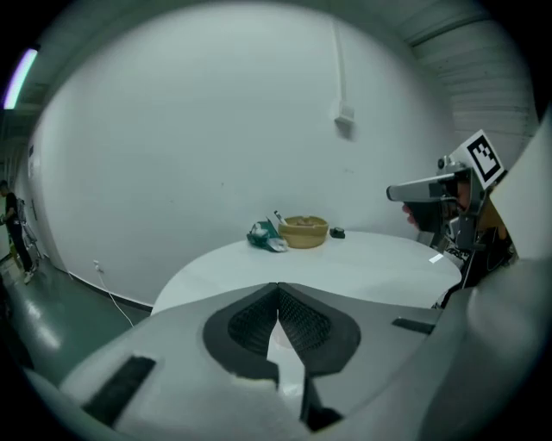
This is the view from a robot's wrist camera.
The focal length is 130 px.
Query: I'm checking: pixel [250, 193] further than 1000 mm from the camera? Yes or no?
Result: no
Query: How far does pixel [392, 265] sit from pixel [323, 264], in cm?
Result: 27.3
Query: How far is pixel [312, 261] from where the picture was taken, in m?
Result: 0.410
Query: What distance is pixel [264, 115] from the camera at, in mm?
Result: 441
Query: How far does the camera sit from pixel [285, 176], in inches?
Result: 21.1
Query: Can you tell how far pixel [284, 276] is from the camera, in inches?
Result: 13.5
